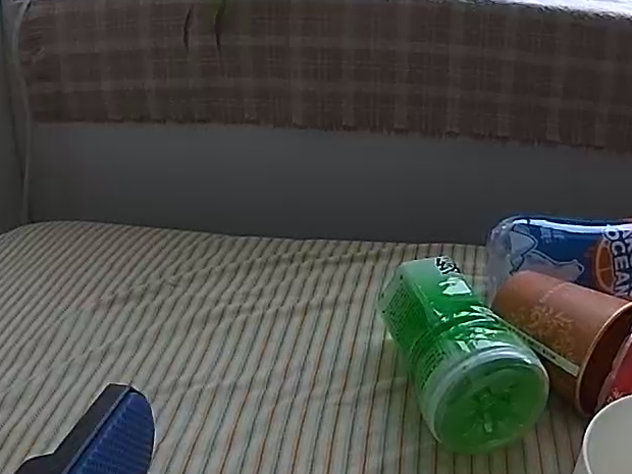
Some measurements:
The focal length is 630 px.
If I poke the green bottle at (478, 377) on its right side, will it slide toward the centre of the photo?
Yes
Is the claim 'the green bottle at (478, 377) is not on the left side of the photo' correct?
Yes
